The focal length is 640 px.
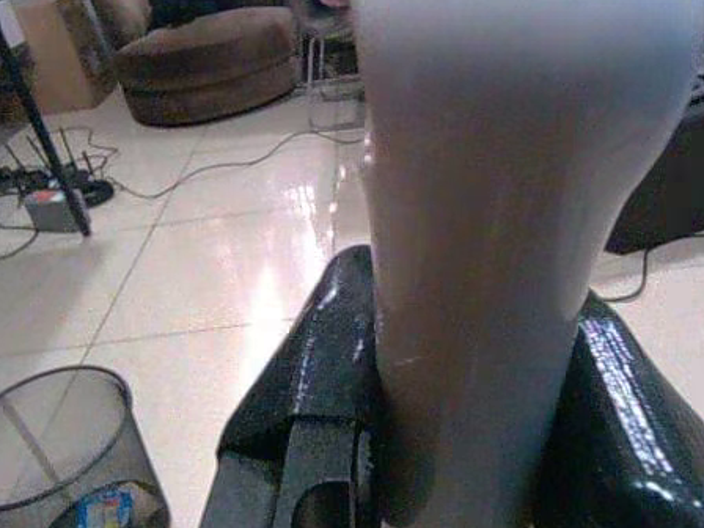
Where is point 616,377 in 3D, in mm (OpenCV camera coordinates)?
(27, 12, 64)

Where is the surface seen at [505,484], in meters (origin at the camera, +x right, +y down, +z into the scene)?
(0.017, 0.024, 0.069)

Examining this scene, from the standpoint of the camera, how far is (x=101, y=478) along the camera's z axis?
0.837m

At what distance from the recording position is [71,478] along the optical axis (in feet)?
2.642

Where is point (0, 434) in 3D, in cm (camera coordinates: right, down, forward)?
(-48.0, 23.3, 92.0)

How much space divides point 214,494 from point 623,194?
0.051 metres

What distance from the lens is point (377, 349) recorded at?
6.6 centimetres

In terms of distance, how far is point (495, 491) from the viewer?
0.228 ft

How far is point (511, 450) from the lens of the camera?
0.066 meters

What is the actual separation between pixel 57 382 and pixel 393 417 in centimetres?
98.0

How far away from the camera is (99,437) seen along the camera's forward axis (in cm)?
98.5

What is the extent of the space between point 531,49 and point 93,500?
917mm

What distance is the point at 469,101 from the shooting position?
60mm

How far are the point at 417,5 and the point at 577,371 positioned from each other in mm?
41

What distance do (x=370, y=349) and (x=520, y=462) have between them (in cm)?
2.0

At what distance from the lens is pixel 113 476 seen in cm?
85.4

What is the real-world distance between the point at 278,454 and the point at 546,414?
1.06 inches

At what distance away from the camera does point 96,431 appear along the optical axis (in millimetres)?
979
